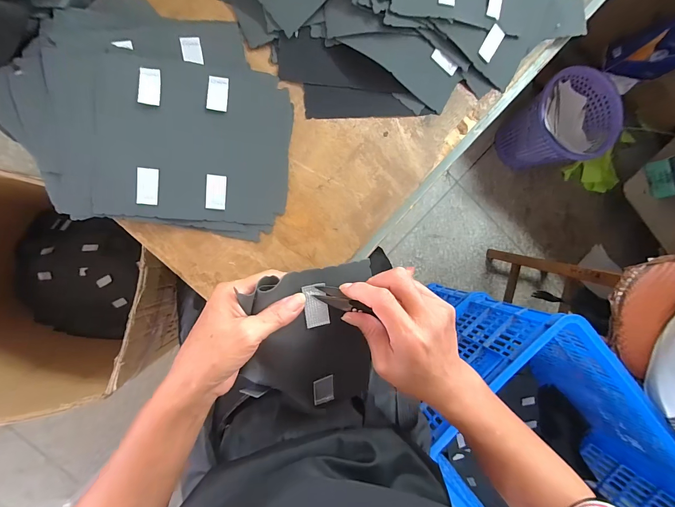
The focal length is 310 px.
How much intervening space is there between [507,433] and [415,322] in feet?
0.460

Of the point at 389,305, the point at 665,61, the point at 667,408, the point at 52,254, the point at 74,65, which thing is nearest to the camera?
the point at 389,305

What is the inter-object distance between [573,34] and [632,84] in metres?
1.073

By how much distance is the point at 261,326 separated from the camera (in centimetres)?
22.9

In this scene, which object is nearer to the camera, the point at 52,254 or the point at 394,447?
the point at 394,447

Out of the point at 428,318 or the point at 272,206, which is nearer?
the point at 428,318

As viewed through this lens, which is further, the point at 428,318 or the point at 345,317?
the point at 345,317

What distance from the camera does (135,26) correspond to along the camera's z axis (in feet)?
1.091

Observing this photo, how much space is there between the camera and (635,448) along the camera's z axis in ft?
2.566

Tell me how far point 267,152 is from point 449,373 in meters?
0.290

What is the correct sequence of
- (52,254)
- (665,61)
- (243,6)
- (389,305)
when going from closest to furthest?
(389,305) → (243,6) → (52,254) → (665,61)

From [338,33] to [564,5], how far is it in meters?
0.325

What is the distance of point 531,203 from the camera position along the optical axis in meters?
1.323

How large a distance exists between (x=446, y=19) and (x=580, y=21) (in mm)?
228

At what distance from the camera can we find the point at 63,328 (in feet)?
2.914

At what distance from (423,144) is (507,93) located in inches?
5.68

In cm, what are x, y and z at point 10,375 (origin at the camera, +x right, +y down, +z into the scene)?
(-69.1, 25.9, 66.1)

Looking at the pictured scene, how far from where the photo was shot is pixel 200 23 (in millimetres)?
346

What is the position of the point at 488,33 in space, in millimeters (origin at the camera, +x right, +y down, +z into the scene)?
(182, -265, 378)

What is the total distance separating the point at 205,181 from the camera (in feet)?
1.111

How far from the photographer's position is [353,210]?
37.6cm

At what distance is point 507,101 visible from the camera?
1.374 ft

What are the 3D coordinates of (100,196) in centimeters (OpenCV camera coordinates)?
(-24.7, -5.9, 32.4)
